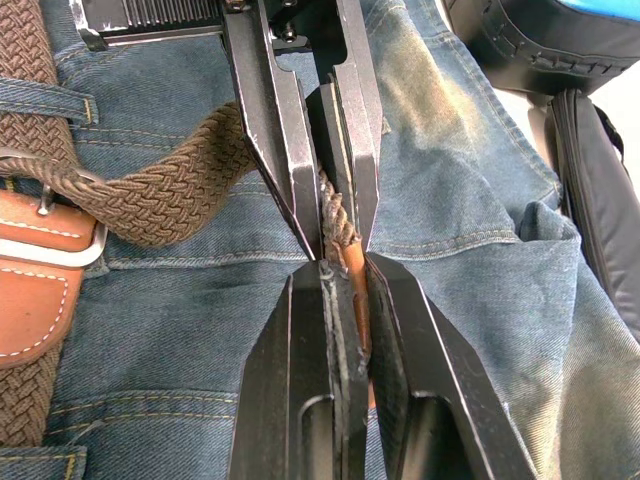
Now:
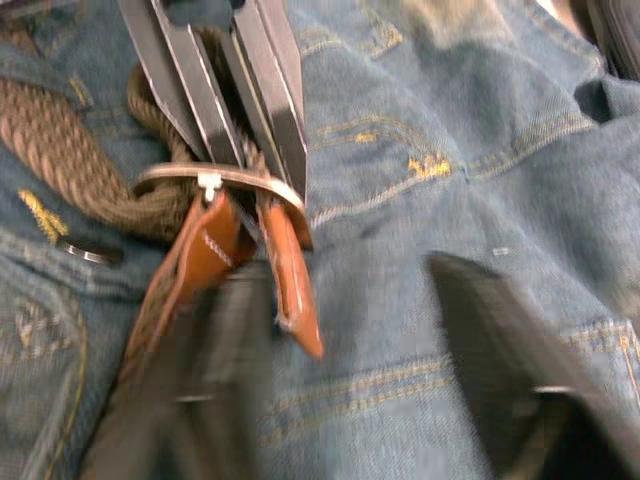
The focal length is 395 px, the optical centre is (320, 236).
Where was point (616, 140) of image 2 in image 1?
[532, 255]
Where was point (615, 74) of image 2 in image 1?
[567, 199]
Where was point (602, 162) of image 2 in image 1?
[520, 270]
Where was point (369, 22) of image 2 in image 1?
hidden
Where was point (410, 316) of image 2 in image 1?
hidden
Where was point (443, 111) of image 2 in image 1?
[407, 199]
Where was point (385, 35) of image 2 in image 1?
hidden
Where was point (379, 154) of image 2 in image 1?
hidden
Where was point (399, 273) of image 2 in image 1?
hidden
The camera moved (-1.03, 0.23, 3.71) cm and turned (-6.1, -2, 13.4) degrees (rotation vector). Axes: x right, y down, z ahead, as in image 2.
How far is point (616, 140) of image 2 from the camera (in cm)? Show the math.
Match in image 1: (532, 255)
Lens distortion: small
Without the rotation = (532, 255) rotated by (6.1, 2, -13.4) degrees = (545, 161)
Parallax in x = 545 - 616 = -71 px
Pixels from centre = 545 - 320 = 225 px
Depth = (focal length * move right - pixels from centre * move ahead) / parallax = (395 * (-1.03) - 225 * 3.71) / (-71) = (-406.85 - 834.75) / (-71) = -1241.6 / (-71) = 17.5 cm
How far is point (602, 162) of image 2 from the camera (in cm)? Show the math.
Match in image 1: (520, 270)
Lens distortion: small
Without the rotation = (520, 270) rotated by (6.1, 2, -13.4) degrees = (536, 179)
Parallax in x = 536 - 602 = -66 px
Pixels from centre = 536 - 320 = 216 px
Depth = (focal length * move right - pixels from centre * move ahead) / parallax = (395 * (-1.03) - 216 * 3.71) / (-66) = (-406.85 - 801.36) / (-66) = -1208.21 / (-66) = 18.3 cm
